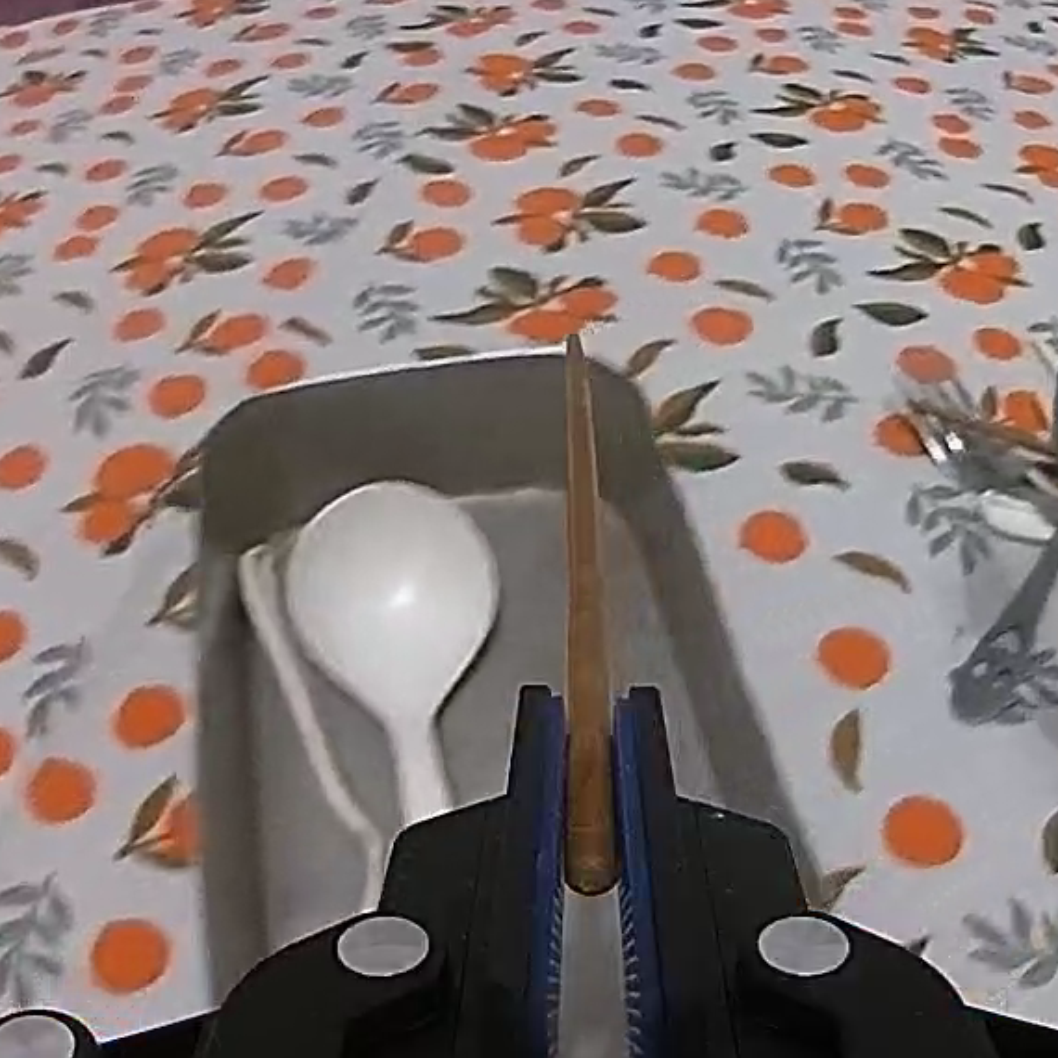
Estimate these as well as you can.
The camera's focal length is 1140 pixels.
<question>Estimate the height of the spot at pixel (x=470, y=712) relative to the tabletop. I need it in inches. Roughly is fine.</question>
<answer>0 inches</answer>
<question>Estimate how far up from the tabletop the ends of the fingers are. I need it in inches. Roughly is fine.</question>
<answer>6 inches</answer>
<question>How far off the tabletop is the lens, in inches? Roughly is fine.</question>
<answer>10 inches</answer>
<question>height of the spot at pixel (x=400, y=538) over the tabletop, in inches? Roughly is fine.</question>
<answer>1 inch</answer>
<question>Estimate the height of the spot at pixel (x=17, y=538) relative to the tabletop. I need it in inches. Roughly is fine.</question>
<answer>0 inches</answer>
